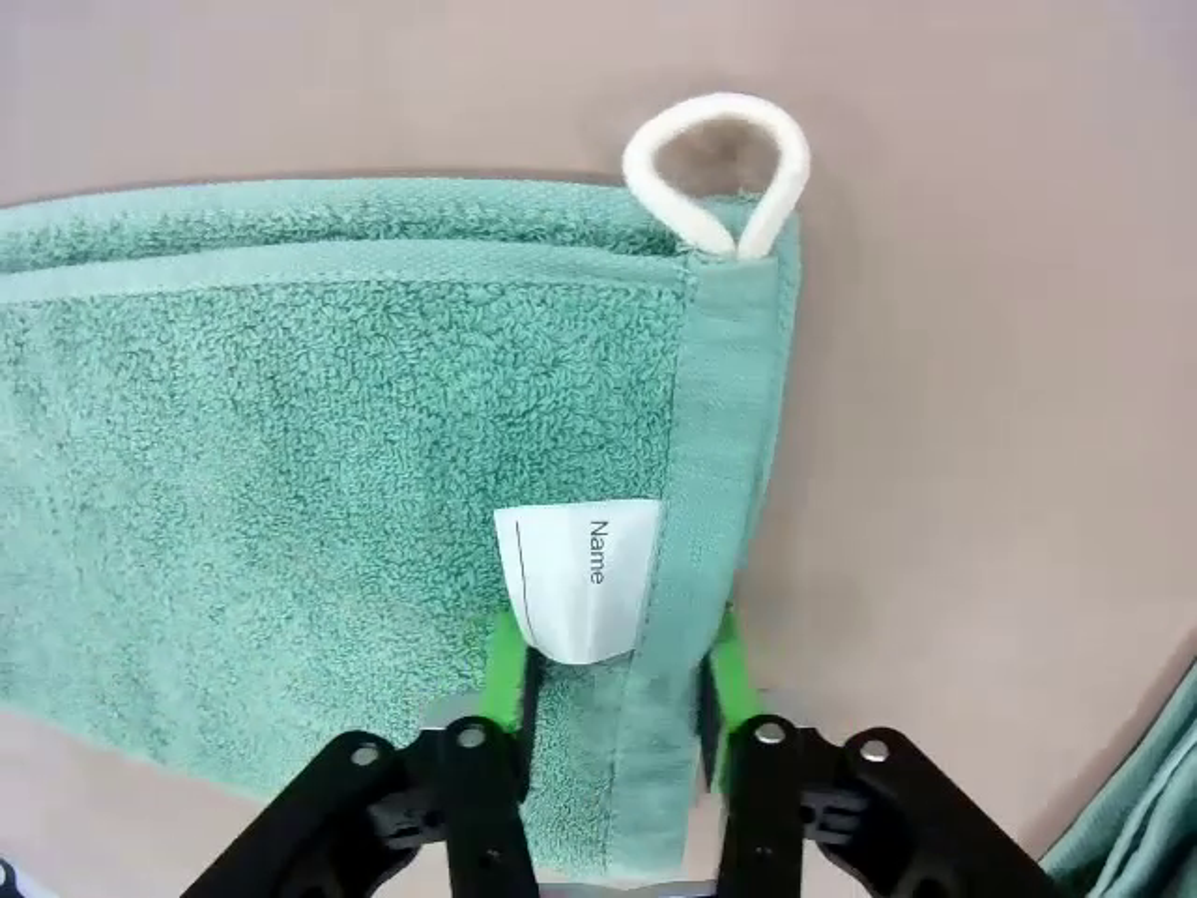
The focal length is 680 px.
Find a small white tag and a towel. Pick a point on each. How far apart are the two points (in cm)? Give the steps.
Small white tag: pixel (575, 560), depth ≈ 13.2 cm
Towel: pixel (281, 391), depth ≈ 13.0 cm
Difference in the image plane ≈ 7.0 cm
Depth difference = 13.2 - 13.0 = 0.2 cm
Straight-line distance = √(difference in the image plane² + depth difference²) = √(7.0² + 0.2²) = 7.0 cm
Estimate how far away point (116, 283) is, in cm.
12.2
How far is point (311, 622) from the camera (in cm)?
15.4
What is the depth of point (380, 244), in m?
0.12
